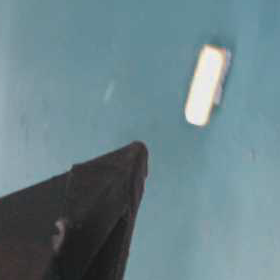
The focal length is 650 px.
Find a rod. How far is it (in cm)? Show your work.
Location: (207, 84)
Edges: (196, 125), (217, 45)
Span in the image = sqrt((217 - 196)^2 + (125 - 45)^2) = 83 px
True span ≈ 2.7 cm
Distance from the camera = focal length * true span / span in the image = 650 * 2.7 / 83 = 21.1 cm
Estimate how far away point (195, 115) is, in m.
0.210
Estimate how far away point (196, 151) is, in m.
0.220
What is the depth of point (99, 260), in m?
0.128
